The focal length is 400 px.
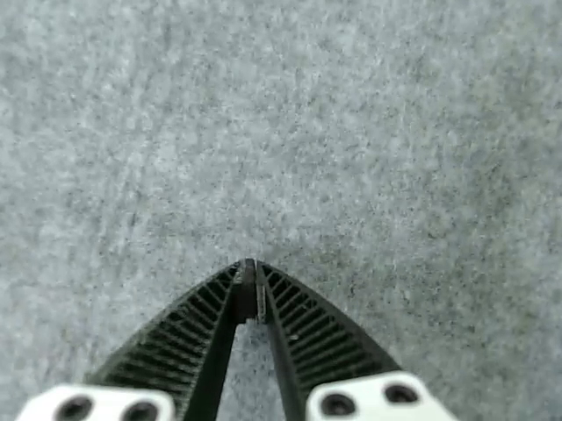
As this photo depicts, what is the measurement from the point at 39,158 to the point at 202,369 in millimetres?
102

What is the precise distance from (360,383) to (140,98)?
115mm

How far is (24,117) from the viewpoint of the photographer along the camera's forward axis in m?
0.14

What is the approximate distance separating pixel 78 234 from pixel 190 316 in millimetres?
62

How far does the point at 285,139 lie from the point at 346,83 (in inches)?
1.11

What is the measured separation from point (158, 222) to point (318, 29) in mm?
87

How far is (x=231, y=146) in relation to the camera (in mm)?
138

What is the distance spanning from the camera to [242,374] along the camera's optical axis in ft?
0.43

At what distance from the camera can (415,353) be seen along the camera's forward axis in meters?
0.13

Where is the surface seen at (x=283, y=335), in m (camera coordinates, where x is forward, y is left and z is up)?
(0.091, -0.003, -0.029)

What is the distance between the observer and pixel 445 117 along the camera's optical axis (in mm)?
135

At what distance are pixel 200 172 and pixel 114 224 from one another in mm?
34

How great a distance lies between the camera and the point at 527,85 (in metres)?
0.14

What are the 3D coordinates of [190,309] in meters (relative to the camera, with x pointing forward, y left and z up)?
(0.101, 0.020, -0.026)

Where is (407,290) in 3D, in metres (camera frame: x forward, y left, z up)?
(0.131, -0.045, -0.028)

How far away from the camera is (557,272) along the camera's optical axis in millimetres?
130

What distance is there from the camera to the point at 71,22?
0.472ft

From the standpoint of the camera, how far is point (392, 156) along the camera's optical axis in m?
0.14
